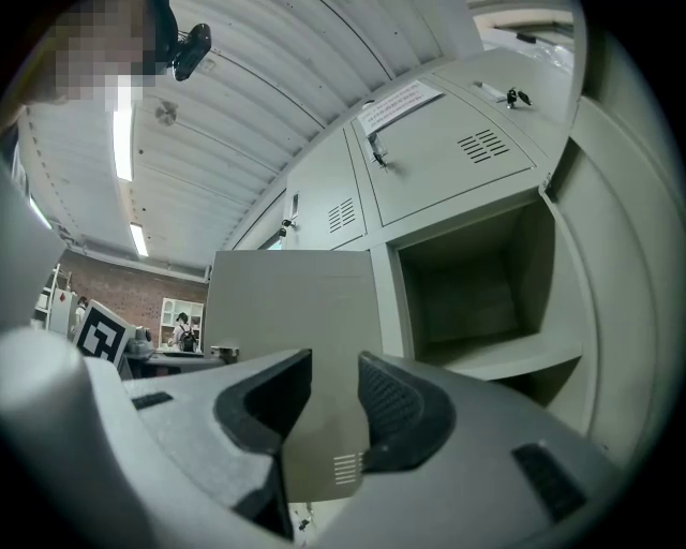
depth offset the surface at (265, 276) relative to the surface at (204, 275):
-326.2 cm
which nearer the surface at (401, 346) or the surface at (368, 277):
the surface at (401, 346)
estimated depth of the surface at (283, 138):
123.8 cm
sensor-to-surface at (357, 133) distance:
35.8 cm
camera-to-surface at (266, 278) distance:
22.4 cm
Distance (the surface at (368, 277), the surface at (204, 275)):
468.1 cm
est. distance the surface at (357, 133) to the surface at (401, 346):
50.9 cm
